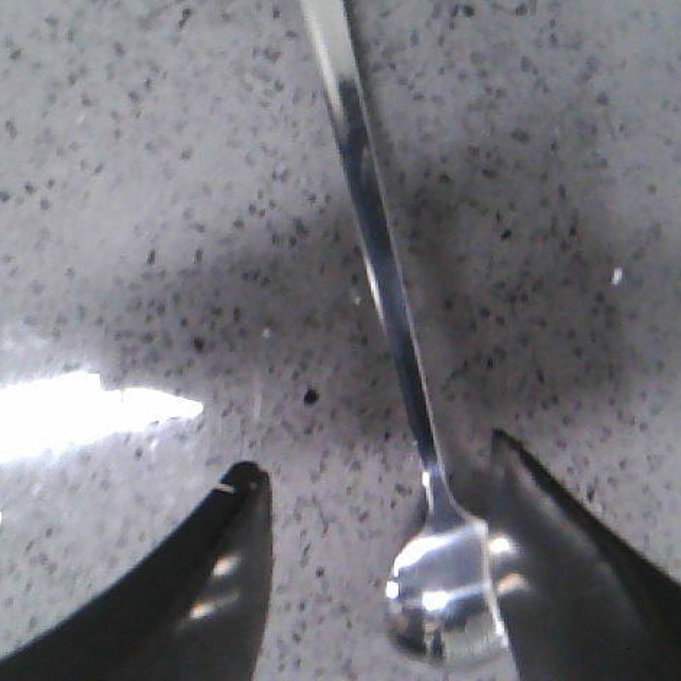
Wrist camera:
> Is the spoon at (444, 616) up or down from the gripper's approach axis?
down
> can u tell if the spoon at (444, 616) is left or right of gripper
right
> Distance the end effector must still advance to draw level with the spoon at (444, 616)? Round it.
about 0.04 meters
